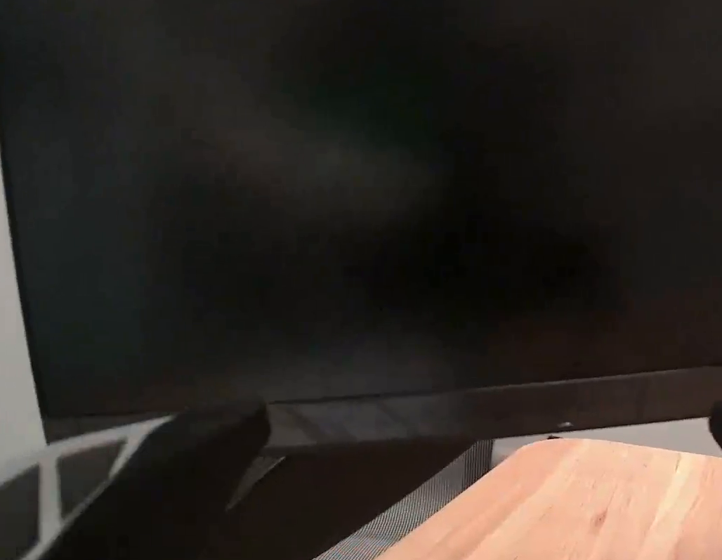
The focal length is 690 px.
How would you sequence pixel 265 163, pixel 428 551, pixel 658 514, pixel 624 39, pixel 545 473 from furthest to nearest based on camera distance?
pixel 545 473 → pixel 658 514 → pixel 428 551 → pixel 265 163 → pixel 624 39

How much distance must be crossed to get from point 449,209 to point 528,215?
0.02m

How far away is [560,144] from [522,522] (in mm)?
388

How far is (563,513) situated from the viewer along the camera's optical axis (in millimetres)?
494

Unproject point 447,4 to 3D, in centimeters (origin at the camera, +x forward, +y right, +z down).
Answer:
(15.4, 1.9, -6.4)

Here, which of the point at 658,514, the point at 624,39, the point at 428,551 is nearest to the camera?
the point at 624,39

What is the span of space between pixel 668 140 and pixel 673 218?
0.064 feet

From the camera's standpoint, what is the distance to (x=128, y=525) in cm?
8.5

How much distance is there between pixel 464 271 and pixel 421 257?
0.037 feet

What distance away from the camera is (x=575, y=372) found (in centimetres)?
16.9

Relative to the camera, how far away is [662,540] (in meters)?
0.45

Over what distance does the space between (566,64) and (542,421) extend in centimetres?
9.0

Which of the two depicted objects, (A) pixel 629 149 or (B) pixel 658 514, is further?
(B) pixel 658 514

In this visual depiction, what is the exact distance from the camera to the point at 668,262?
159 millimetres

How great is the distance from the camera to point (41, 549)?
74 millimetres

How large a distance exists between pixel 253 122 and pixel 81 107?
0.04m

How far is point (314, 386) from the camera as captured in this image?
179 mm

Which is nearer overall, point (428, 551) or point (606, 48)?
point (606, 48)

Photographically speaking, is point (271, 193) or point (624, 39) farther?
point (271, 193)

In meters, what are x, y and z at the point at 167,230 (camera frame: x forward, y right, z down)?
(0.175, -0.048, -0.012)

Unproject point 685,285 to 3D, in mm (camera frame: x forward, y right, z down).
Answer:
(160, 80, 2)

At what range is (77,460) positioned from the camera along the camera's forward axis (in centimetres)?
8.8

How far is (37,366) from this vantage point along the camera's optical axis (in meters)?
0.19
